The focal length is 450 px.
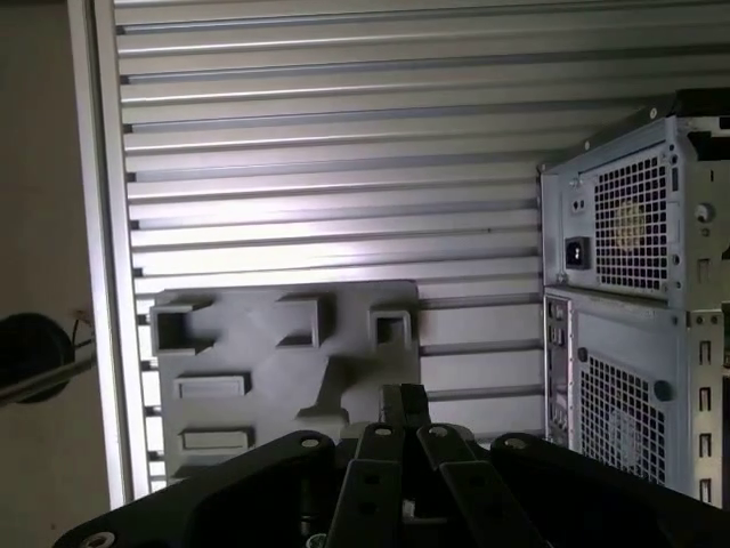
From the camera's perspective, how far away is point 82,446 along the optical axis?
117.1 centimetres

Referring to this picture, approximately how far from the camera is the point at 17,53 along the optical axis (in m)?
1.11

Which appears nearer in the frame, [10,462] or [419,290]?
[419,290]

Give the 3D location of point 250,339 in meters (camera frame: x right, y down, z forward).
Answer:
(-0.095, 0.050, 0.373)

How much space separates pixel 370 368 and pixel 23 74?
50.35 inches

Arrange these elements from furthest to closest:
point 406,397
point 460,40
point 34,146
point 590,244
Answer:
point 34,146 > point 460,40 > point 590,244 > point 406,397

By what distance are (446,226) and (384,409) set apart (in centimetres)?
25.0

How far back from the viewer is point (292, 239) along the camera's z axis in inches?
14.75

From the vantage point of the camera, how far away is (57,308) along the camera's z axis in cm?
115.5

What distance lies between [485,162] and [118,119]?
306mm

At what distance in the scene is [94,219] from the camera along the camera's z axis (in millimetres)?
375

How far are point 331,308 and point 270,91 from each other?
18.4 centimetres

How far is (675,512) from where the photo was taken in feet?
0.27

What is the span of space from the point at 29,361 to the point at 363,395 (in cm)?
115.6

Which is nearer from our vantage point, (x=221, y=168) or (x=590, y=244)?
(x=590, y=244)

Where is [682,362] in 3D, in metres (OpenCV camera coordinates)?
(0.150, 0.039, 0.211)

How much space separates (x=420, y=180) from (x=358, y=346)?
0.14m

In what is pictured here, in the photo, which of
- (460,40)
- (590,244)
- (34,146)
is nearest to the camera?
(590,244)

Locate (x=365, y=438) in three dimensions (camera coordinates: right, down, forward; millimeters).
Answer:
(0, 41, 115)

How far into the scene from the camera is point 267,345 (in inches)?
14.68

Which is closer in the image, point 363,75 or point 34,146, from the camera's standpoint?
point 363,75

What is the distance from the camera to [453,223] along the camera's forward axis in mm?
373

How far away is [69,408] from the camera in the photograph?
116.3cm
